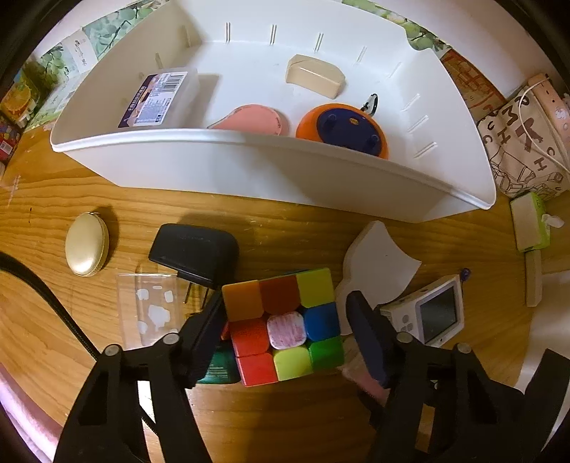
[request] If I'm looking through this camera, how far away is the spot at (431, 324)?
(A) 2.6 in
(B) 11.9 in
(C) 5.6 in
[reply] (C) 5.6 in
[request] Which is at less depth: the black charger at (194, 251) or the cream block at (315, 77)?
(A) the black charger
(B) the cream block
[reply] (A) the black charger
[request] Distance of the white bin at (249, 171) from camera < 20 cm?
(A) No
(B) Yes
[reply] (B) Yes
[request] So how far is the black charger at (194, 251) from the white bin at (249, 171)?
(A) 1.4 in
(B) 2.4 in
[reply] (B) 2.4 in
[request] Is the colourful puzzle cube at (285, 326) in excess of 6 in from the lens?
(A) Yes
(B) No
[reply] (B) No
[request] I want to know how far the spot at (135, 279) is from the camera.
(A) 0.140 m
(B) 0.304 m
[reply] (A) 0.140 m
